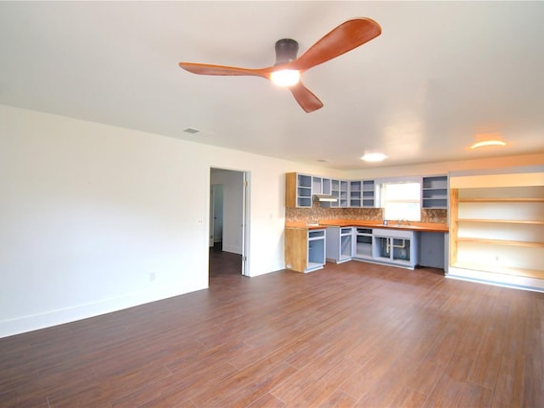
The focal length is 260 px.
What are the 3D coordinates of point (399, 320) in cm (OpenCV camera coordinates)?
(160, 145, 329)

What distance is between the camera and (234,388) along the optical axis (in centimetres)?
207

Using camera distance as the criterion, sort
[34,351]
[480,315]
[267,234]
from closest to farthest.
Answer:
[34,351], [480,315], [267,234]

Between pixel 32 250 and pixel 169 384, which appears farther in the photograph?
pixel 32 250

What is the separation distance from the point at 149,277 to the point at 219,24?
11.6ft

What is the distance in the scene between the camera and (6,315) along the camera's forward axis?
2886mm

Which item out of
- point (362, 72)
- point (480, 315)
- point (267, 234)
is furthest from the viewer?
point (267, 234)

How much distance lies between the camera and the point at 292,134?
388 centimetres

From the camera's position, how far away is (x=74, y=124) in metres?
3.29

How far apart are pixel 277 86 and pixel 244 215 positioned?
331cm

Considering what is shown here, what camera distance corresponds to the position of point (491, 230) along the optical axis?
214 inches

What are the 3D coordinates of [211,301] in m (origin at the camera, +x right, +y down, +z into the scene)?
(-0.89, 1.44, 3.93)

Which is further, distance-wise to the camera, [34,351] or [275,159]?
[275,159]

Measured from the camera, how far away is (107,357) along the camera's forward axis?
8.25 ft

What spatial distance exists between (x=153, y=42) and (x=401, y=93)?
2072 mm

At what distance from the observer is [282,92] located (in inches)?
96.2

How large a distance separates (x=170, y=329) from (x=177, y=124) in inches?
99.3

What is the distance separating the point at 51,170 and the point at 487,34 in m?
4.24

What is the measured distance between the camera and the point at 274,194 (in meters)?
5.78

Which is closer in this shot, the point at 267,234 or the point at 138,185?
the point at 138,185

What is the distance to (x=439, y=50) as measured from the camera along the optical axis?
1.73 meters

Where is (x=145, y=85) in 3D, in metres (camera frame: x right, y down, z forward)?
(-1.13, -1.05, 2.37)

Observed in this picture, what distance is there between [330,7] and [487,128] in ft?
10.8
